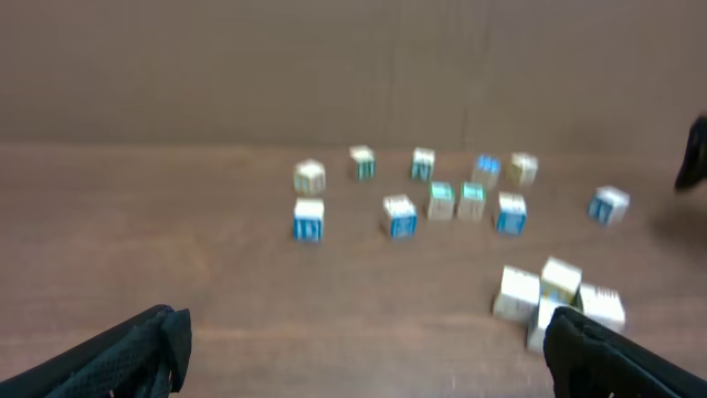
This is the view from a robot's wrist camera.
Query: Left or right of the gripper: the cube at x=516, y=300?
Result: Easy: right.
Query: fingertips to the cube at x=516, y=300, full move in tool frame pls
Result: Go 13.7 centimeters to the right, 13.6 centimeters down and 16.3 centimeters forward.
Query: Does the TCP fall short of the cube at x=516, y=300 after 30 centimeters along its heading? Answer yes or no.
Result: no
